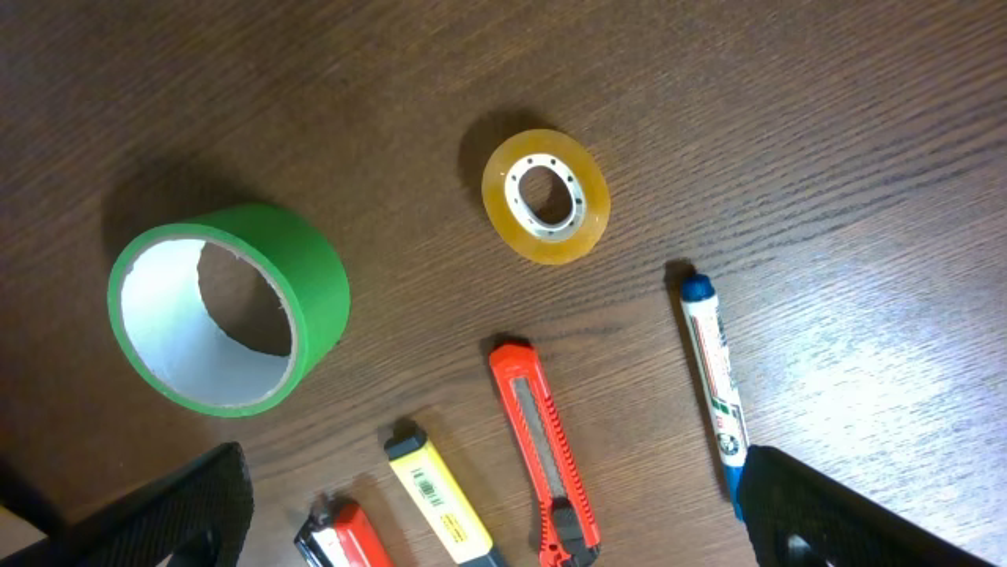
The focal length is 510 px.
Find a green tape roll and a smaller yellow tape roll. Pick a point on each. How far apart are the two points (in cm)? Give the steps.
Green tape roll: pixel (228, 380), depth ≈ 24.5 cm
Smaller yellow tape roll: pixel (546, 243), depth ≈ 22.4 cm
Gap in the image plane ≈ 16.4 cm
Depth gap = 24.5 - 22.4 = 2.1 cm
Distance = √(gap in the image plane² + depth gap²) = √(16.4² + 2.1²) = 16.5 cm
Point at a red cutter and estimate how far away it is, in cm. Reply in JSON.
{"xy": [571, 537], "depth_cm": 27.9}
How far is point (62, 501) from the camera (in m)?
0.325
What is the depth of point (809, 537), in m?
0.075
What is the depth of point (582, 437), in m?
0.273
